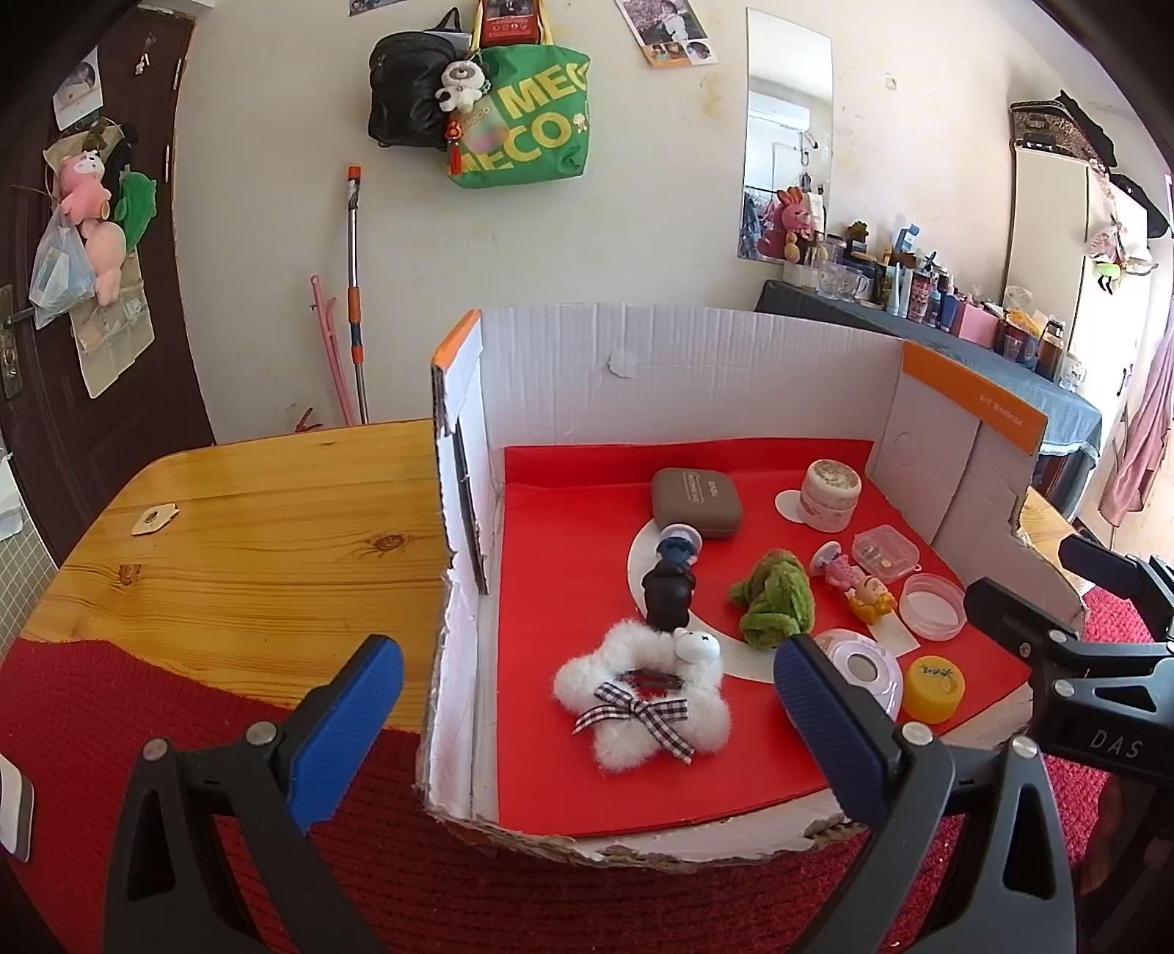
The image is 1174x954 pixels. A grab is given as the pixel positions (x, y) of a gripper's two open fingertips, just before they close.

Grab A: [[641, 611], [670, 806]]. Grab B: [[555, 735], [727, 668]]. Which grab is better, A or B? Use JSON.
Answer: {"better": "B", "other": "blocked"}

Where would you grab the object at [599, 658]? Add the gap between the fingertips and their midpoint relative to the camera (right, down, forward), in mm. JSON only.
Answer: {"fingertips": [[528, 669], [759, 715]], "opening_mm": 85, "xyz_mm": [19, 65, 148]}

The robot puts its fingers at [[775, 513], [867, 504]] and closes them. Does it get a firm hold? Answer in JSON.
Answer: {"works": true}

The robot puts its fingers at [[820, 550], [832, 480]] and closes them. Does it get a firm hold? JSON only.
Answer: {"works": false, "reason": "blocked"}

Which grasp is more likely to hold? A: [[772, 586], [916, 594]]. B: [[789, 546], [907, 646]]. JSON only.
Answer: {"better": "B", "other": "blocked"}

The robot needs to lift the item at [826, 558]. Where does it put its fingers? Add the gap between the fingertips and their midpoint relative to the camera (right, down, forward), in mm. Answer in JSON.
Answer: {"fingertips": [[796, 542], [907, 647]], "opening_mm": 85, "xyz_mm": [128, 40, 192]}

